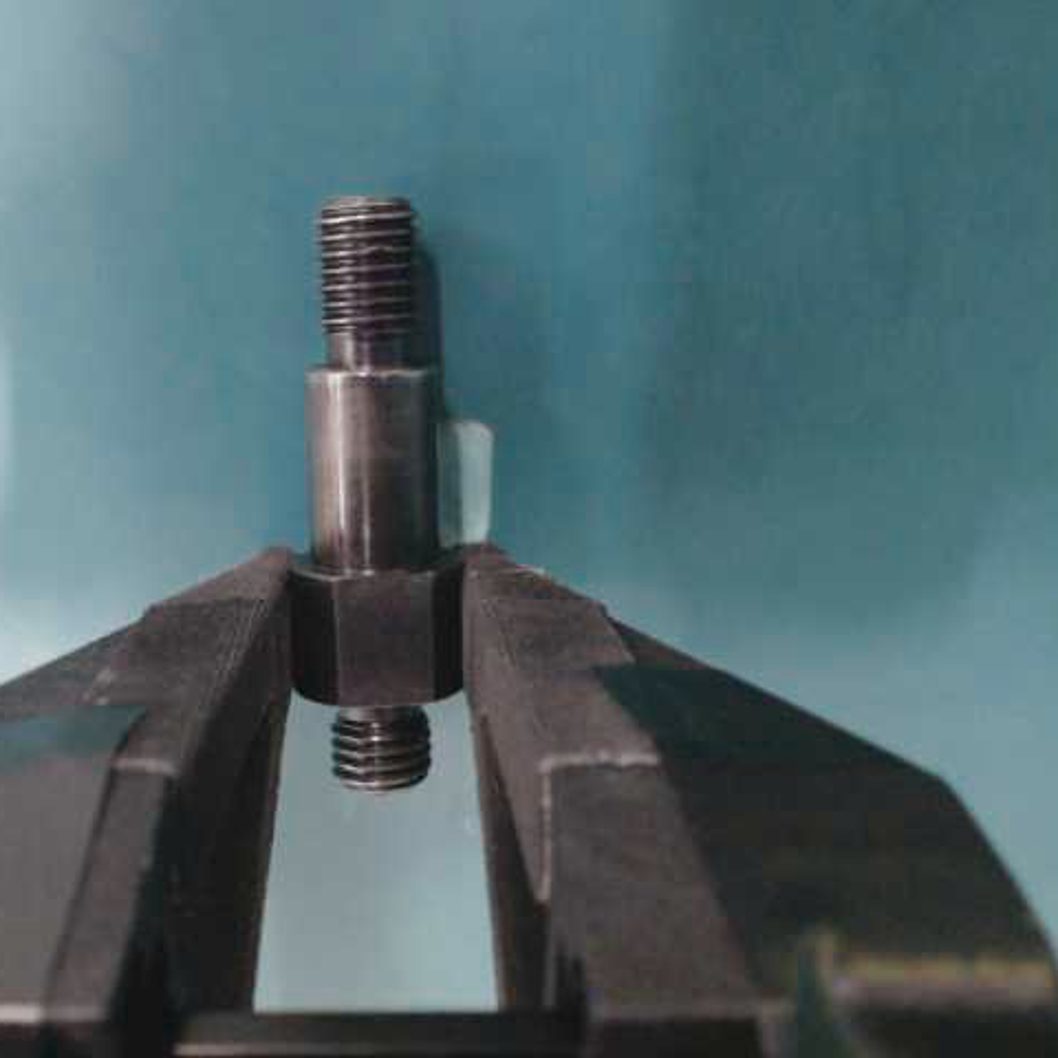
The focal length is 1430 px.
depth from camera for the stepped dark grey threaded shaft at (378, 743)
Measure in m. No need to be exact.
0.16 m
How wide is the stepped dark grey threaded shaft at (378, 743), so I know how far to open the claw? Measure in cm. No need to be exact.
1 cm
